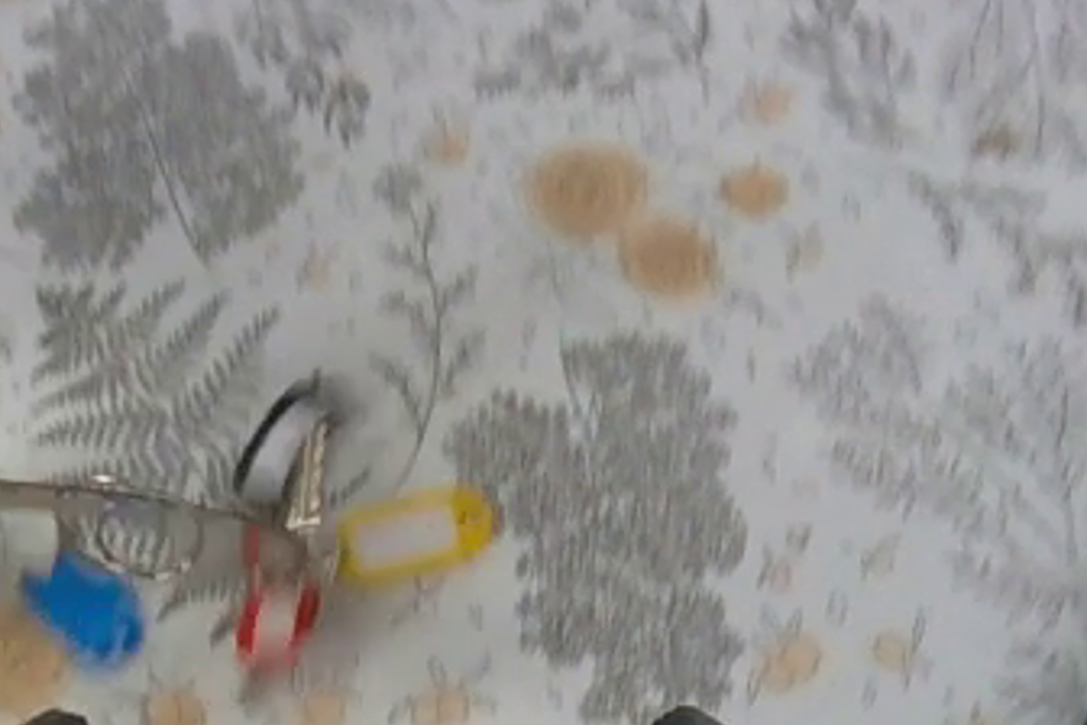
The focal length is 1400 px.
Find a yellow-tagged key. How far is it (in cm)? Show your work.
Pixel: (425, 532)
Edges: (339, 555), (493, 515)
Size in pixels = sqrt((493 - 339)**2 + (555 - 515)**2) = 159 px
Physical size ~ 4.7 cm
Depth = focal length * physical size / size in pixels = 1400 * 4.7 / 159 = 41.4 cm
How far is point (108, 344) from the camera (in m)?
0.472
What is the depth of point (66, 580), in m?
0.425
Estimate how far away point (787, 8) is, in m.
0.491
